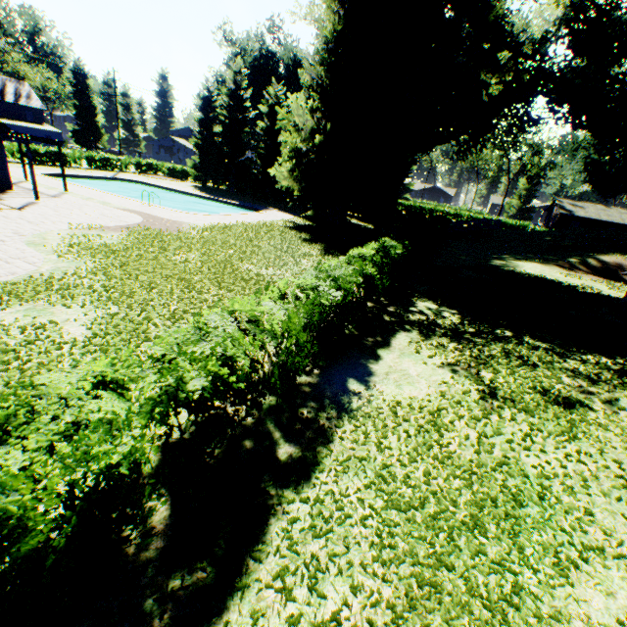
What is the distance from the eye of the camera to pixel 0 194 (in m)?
17.9

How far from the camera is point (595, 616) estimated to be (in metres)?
2.93

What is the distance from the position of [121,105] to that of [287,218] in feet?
250

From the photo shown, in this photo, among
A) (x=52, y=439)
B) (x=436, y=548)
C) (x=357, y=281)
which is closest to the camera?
(x=52, y=439)

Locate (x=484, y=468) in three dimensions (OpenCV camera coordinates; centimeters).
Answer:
(247, 224, 453)

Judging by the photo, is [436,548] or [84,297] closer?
[436,548]

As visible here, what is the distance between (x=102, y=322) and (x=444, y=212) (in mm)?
63033

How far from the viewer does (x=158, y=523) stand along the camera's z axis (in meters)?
3.48

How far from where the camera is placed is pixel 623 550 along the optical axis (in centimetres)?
355

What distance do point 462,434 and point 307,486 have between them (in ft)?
9.07

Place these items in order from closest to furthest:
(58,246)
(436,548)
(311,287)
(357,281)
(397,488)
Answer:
(436,548)
(397,488)
(311,287)
(357,281)
(58,246)

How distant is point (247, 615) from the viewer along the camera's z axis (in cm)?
280

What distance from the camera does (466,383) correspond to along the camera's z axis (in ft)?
22.0

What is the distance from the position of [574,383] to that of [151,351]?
30.2ft

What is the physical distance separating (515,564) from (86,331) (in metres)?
8.25

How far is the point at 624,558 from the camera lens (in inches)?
136

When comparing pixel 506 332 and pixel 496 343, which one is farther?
pixel 506 332

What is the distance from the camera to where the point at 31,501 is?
212cm

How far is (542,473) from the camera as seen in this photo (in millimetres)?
4473

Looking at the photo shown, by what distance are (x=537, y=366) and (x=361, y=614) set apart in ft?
22.8

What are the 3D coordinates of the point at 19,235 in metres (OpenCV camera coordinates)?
(-11.19, -2.96, 11.91)

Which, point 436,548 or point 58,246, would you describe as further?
point 58,246

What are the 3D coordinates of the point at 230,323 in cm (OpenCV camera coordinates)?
(-117, 15, 444)
